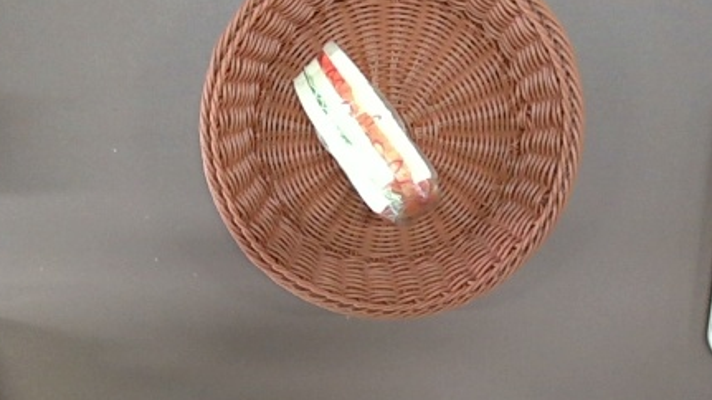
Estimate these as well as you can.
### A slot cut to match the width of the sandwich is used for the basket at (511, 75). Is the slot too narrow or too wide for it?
too narrow

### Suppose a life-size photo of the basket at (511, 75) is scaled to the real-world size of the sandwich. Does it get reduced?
yes

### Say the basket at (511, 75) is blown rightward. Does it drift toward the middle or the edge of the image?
the edge

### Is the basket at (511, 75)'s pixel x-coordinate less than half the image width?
no

